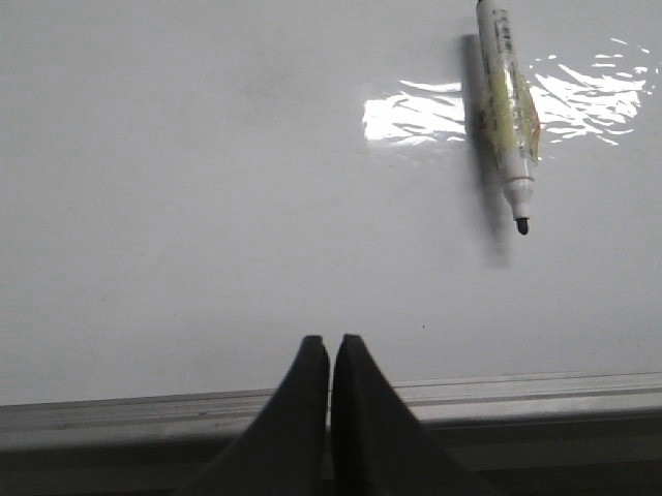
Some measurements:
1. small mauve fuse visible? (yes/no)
no
2. Along the viewing direction, how far away is the white marker @ (506, 109) in cm? Tell me briefly. If it isn't there, say "skip".
Somewhere near 24.3 cm.
3. Checking: how far is point (306, 142) from point (57, 135) in cm? Tell me briefly.
Just about 12.8 cm.
